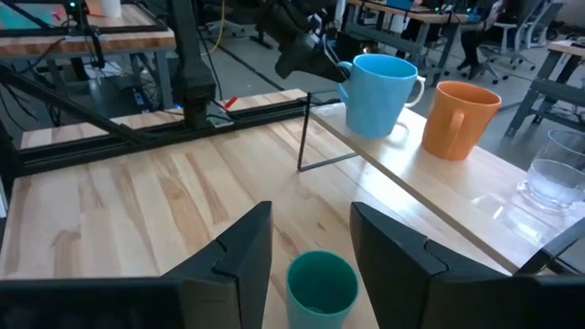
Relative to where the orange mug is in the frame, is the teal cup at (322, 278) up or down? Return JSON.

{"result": "down"}

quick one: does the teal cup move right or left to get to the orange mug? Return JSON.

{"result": "right"}

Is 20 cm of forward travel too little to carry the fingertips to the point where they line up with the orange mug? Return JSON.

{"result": true}

